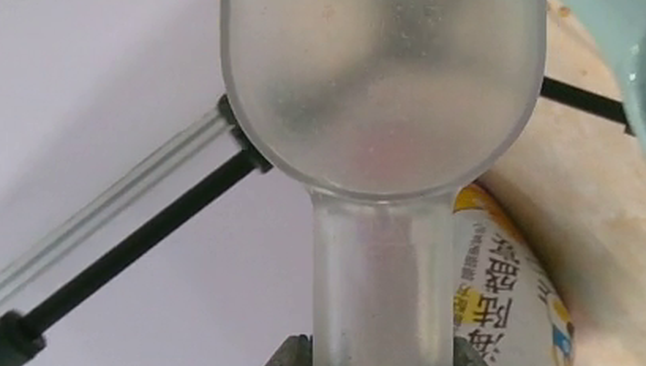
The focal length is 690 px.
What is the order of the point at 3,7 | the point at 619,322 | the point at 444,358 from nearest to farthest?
the point at 444,358, the point at 619,322, the point at 3,7

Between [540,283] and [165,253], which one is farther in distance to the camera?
[165,253]

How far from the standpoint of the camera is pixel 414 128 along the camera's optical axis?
0.111m

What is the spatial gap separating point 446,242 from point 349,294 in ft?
0.062

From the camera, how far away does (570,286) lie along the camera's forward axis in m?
0.558

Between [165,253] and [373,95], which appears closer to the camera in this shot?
[373,95]

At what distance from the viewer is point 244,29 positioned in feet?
0.394

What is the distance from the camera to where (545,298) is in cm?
46.1

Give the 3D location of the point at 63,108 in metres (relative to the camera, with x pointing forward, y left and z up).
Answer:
(0.804, 0.283, 0.081)

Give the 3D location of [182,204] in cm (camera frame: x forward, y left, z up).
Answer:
(29.9, 5.8, -1.0)

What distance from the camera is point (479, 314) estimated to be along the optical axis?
442 mm

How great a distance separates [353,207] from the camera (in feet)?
0.372

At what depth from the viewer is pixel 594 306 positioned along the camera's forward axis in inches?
21.22

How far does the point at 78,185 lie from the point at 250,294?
28.4cm

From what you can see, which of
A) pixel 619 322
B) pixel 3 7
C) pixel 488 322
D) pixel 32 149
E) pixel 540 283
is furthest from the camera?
pixel 32 149

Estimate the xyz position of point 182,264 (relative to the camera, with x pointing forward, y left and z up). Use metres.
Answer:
(1.055, 0.208, -0.124)

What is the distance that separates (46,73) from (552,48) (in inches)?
21.59

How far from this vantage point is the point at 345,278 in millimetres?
113

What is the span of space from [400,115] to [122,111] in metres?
0.838

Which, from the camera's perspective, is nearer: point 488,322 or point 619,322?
point 488,322

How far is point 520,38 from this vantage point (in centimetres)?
11.5

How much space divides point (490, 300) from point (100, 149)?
2.126 feet

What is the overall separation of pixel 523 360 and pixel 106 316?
0.765 metres
